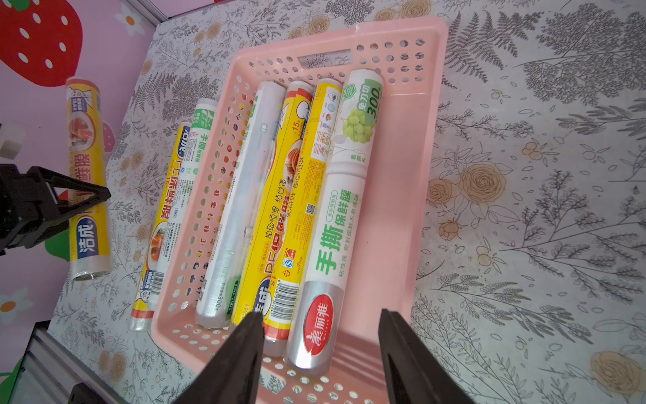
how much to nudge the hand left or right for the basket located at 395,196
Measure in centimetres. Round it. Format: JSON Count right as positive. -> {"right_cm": 9}
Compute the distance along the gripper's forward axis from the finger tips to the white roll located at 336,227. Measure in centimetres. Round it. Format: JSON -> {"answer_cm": 13}
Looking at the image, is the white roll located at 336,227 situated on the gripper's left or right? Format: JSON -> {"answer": "right"}
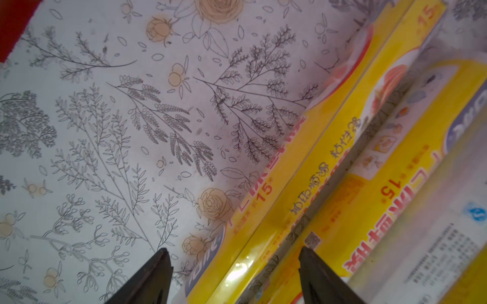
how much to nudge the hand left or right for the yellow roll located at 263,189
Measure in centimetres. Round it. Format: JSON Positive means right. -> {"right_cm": 2}
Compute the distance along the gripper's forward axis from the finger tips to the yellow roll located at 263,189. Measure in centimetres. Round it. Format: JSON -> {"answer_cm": 3}
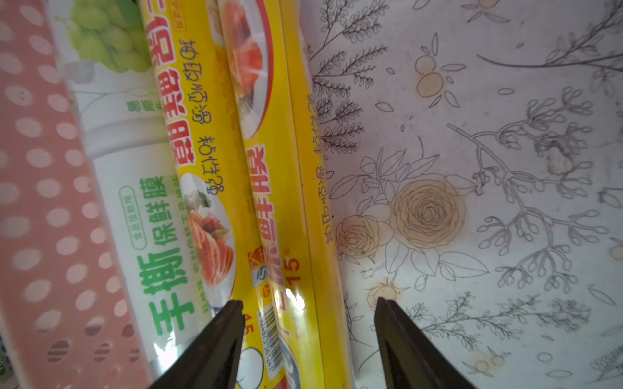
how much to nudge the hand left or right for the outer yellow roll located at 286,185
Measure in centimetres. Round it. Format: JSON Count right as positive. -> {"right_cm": -1}
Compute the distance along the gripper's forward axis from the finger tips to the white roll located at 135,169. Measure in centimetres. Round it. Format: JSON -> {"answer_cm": 4}
